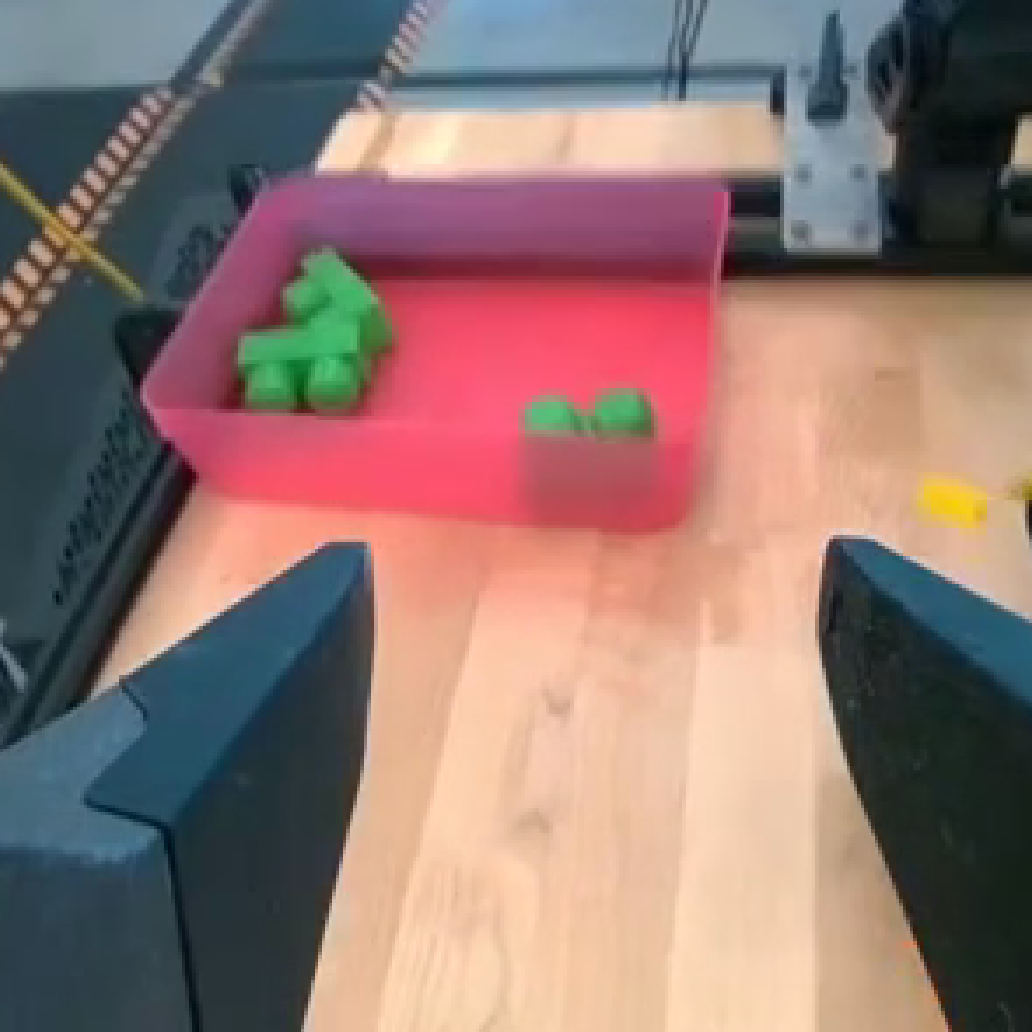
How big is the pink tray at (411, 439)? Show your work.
True span ≈ 26.1 cm
Edge pixels: (180, 324), (711, 358)
Span in pixels = √((711 − 180)² + (358 − 324)²) = 532 px
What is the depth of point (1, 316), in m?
2.14
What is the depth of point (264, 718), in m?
0.07
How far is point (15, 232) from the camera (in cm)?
235.9
